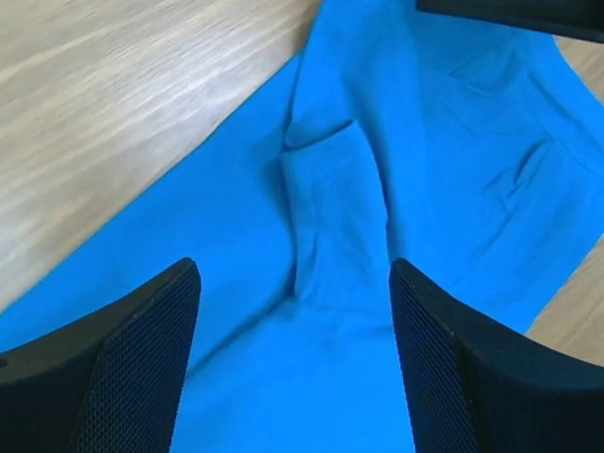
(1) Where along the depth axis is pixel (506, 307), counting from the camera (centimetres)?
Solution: 31.5
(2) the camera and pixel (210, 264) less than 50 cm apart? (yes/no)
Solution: yes
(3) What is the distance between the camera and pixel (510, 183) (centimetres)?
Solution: 31.0
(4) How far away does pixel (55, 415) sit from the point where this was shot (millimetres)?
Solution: 67
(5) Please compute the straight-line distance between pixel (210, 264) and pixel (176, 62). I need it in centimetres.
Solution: 9.4
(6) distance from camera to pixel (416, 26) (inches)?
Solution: 10.9
